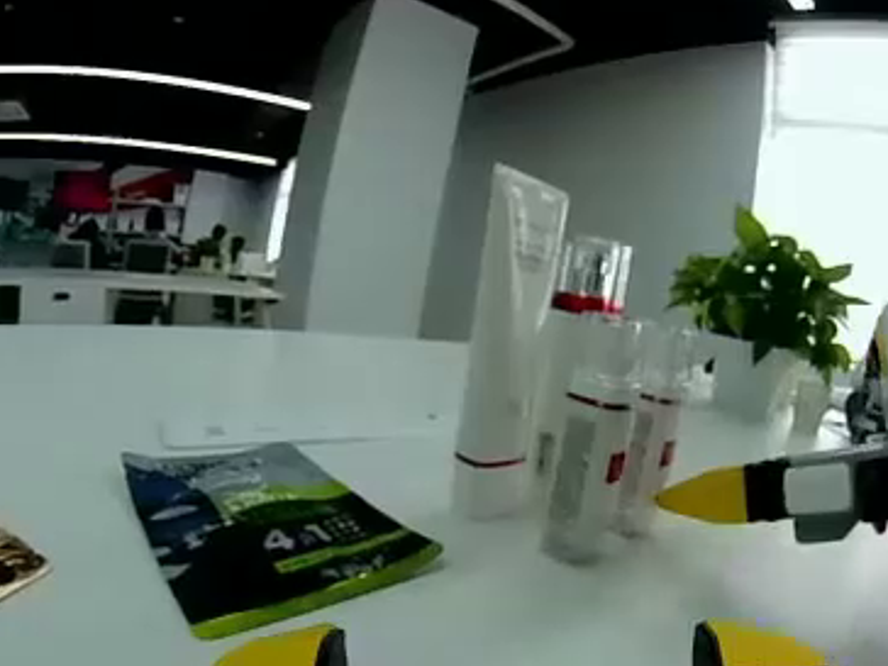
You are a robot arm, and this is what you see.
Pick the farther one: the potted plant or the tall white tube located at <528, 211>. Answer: potted plant
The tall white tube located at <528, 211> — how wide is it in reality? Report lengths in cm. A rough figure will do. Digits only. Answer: 4
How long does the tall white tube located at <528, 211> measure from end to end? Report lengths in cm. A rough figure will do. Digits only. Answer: 18
